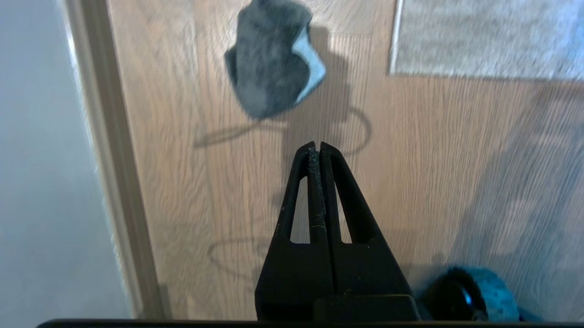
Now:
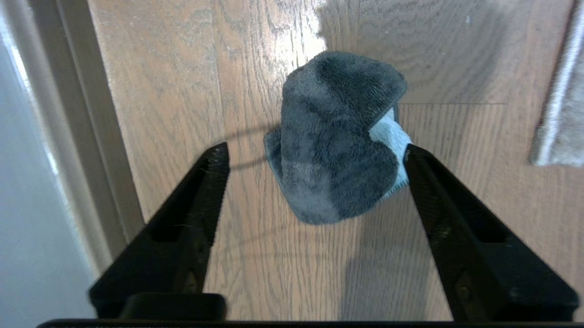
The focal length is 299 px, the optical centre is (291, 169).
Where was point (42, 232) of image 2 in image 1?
[68, 101]
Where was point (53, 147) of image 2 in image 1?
[76, 43]
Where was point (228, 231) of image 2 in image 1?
[196, 131]
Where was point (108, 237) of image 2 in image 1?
[107, 124]
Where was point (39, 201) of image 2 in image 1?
[67, 78]
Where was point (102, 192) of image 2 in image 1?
[104, 88]
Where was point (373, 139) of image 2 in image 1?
[294, 52]
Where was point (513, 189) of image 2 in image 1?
[381, 92]
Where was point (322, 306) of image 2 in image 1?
[265, 191]
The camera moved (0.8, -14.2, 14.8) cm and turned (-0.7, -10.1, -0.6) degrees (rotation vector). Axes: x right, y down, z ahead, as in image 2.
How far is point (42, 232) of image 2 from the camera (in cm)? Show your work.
Match in image 1: (68, 101)
Lens distortion: small
Without the rotation = (68, 101) rotated by (0.7, 10.1, 0.6) degrees = (141, 103)
Parallax in y = 103 − 232 = -129 px
Pixels from centre = 103 − 169 = -66 px
Depth = (focal length × move down − pixels from centre × move ahead) / parallax = (299 × (-14.2) − (-66) × 14.8) / (-129) = (-4245.8 − (-976.8)) / (-129) = -3269 / (-129) = 25.3 cm
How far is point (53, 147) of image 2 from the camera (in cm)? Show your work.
Match in image 1: (76, 43)
Lens distortion: small
Without the rotation = (76, 43) rotated by (0.7, 10.1, 0.6) degrees = (148, 50)
Parallax in y = 50 − 147 = -97 px
Pixels from centre = 50 − 169 = -119 px
Depth = (focal length × move down − pixels from centre × move ahead) / parallax = (299 × (-14.2) − (-119) × 14.8) / (-97) = (-4245.8 − (-1761.2)) / (-97) = -2484.6 / (-97) = 25.6 cm
